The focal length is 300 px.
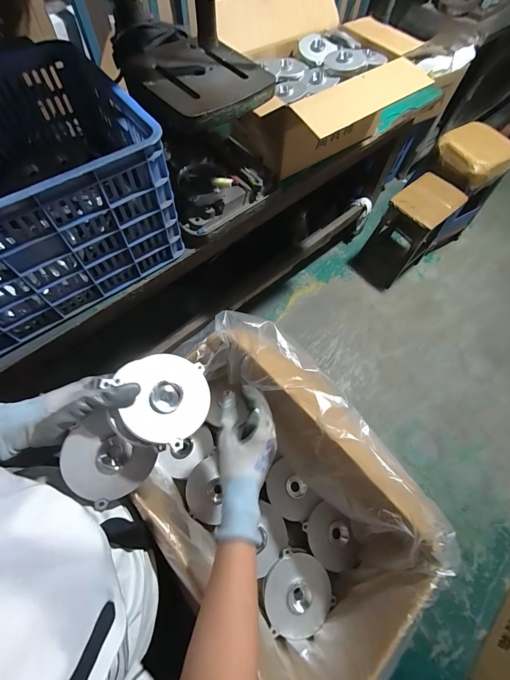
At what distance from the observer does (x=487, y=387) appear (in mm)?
1420

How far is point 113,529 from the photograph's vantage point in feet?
1.124

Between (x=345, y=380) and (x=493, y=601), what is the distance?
92.7 centimetres

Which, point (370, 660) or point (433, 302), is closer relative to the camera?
point (370, 660)

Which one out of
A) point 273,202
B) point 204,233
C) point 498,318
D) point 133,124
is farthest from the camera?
point 498,318

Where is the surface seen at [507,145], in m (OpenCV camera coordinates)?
(1.095, -0.844, 1.286)

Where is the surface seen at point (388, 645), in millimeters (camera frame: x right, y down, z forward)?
(157, 360, 349)

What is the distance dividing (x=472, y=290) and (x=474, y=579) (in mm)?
1354

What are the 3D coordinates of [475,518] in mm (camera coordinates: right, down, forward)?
(871, 704, 1169)

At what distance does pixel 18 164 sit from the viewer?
74.7 cm

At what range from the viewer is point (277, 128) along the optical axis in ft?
2.847

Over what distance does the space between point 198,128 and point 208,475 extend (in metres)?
0.895

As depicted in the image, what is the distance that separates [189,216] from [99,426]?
0.606m

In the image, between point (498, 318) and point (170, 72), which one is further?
point (498, 318)

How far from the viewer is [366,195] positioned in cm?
147.4

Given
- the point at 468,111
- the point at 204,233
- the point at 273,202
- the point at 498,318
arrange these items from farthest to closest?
the point at 468,111
the point at 498,318
the point at 273,202
the point at 204,233

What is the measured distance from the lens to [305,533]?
1.746 ft

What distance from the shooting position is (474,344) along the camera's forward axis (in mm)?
1505

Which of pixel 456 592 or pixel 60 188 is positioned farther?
pixel 456 592

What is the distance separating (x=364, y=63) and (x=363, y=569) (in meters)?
1.176

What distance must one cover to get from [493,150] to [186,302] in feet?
4.940

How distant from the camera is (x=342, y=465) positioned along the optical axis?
0.417m

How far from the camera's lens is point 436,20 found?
1390mm
